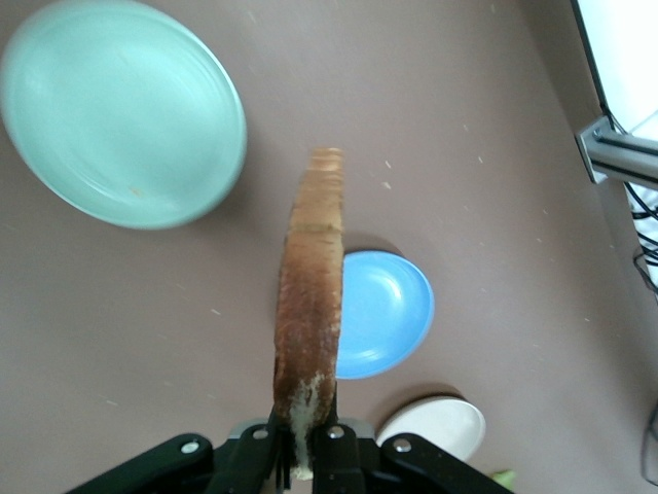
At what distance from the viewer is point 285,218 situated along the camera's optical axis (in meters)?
0.466

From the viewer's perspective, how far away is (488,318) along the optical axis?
0.611 m

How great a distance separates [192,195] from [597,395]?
82.5cm

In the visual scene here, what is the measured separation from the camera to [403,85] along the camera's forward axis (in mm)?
428

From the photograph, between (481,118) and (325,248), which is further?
(481,118)

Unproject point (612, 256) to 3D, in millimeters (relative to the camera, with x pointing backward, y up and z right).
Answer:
(-613, -8, 434)

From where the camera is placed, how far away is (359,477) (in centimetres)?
9.1

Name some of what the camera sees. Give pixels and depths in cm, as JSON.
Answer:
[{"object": "brown speckled bread slice", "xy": [308, 339], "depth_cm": 11.0}]

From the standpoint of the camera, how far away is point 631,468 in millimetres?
932

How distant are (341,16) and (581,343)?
25.58 inches

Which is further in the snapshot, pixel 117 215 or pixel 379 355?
pixel 379 355

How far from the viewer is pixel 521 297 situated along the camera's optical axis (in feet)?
1.994

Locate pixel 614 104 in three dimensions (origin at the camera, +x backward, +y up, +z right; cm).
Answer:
(-49.3, 18.3, 35.2)

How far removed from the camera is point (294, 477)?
0.421 feet

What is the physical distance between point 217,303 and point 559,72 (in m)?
0.492

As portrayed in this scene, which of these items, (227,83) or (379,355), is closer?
(227,83)

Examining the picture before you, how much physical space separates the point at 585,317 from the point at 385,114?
501 millimetres

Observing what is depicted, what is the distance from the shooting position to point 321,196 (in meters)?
0.134
